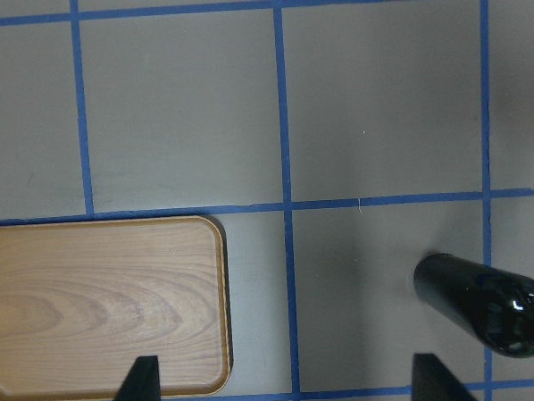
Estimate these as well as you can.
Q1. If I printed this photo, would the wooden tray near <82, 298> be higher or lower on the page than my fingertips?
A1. Higher

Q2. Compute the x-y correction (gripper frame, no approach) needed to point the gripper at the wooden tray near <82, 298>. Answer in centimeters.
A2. Left by 22.2 centimeters / down by 8.3 centimeters

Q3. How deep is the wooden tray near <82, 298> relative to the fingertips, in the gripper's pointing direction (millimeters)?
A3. 349 millimeters

